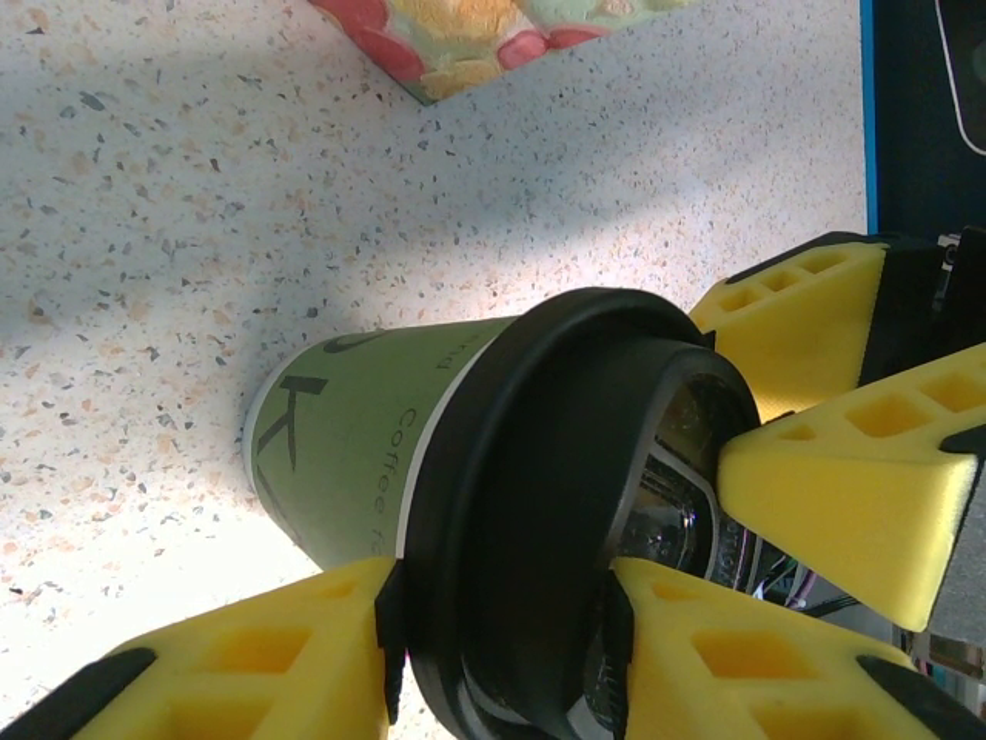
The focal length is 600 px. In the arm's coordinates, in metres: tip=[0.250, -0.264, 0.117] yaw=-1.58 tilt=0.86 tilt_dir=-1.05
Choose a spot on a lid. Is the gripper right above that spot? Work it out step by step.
Lid: pixel (524, 511)
Where the gripper would land: (501, 589)
Error right in the image: about -0.003 m
Error up in the image: about 0.015 m
Image right, in the arm's axes = (cos(yaw), sin(yaw)) = (cos(-1.58), sin(-1.58)) = (-0.009, -1.000)
Image up, in the arm's axes = (-sin(yaw), cos(yaw)) = (1.000, -0.009)
Move = error right * image right + error up * image up = -0.003 * (-0.009, -1.000) + 0.015 * (1.000, -0.009) = (0.015, 0.003) m
Goal = tip + move = (0.250, -0.264) + (0.015, 0.003) = (0.265, -0.261) m
Length of the move = sqrt(0.015^2 + 0.003^2) = 0.015 m
Lined up (within 0.02 m)? 0.015 < 0.02, so yes
